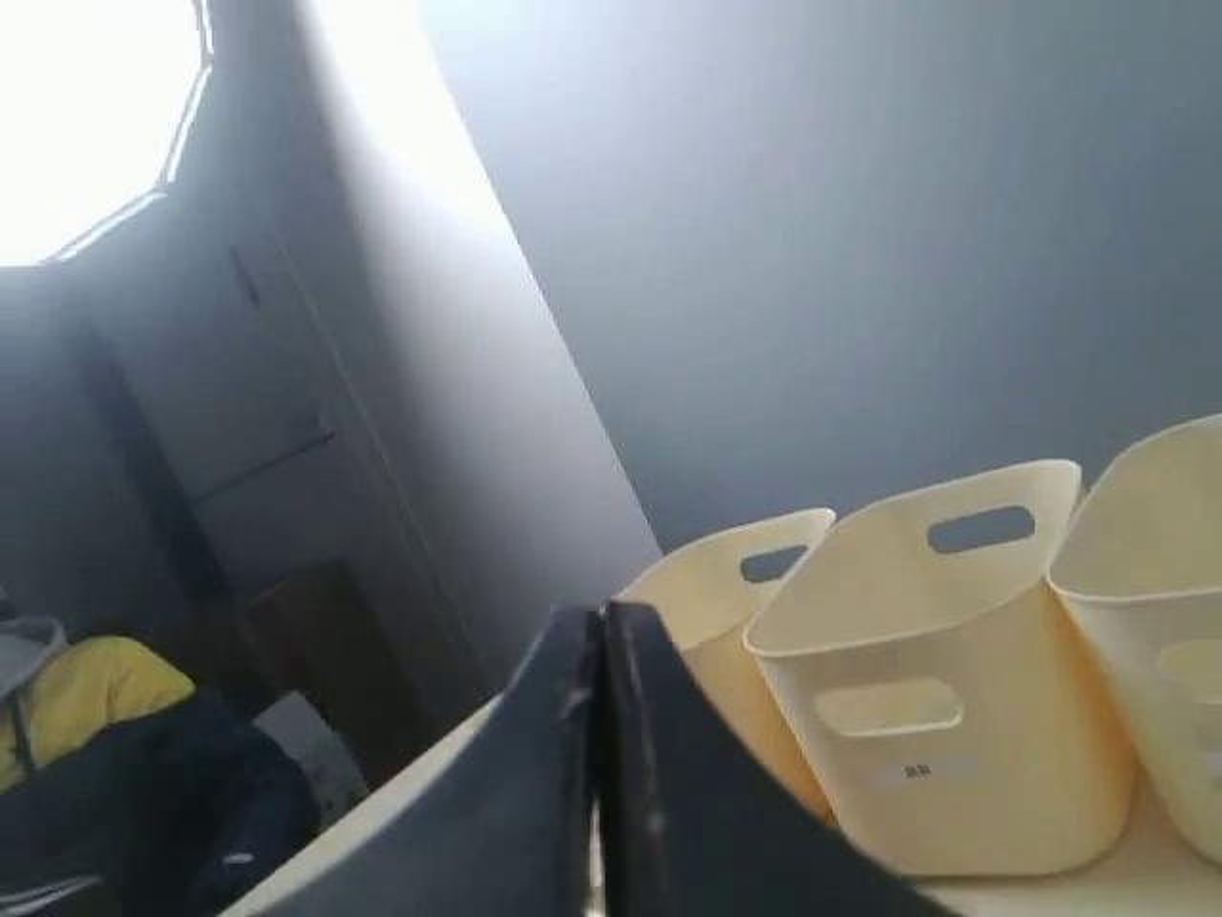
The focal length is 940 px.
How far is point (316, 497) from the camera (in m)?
2.323
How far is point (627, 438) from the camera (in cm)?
139.4
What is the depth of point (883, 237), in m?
0.991
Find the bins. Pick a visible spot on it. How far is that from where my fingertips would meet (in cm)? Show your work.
Where the fingertips would meet: pixel (603, 669), depth ≈ 12.0 cm
Bins: pixel (917, 650), depth ≈ 47.1 cm
Ahead = object depth − fingertip depth = 47.1 − 12.0 = 35.1 cm
Right of the fingertips ≈ 15.4 cm
Down from the fingertips ≈ 8.3 cm
Total distance = √(ahead² + right² + down²) = √(35.1² + 15.4² + 8.3²) = 39.2 cm
